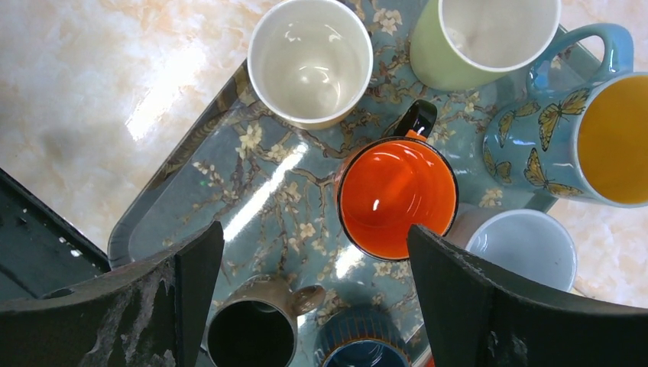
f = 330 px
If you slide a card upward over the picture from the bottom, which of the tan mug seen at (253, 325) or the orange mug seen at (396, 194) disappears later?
the orange mug
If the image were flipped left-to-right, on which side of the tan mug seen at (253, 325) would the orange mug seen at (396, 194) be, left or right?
left
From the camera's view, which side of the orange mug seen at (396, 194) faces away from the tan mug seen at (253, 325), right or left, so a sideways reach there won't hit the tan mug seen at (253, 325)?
right
